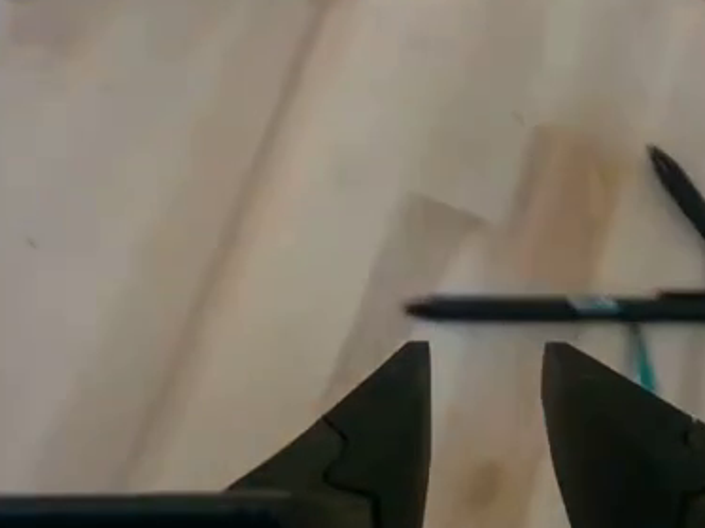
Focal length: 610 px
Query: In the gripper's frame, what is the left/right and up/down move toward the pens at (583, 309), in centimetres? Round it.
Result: Right: 5 centimetres; down: 5 centimetres.
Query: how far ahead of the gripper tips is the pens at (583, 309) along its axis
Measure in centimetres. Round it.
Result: Approx. 13 centimetres.
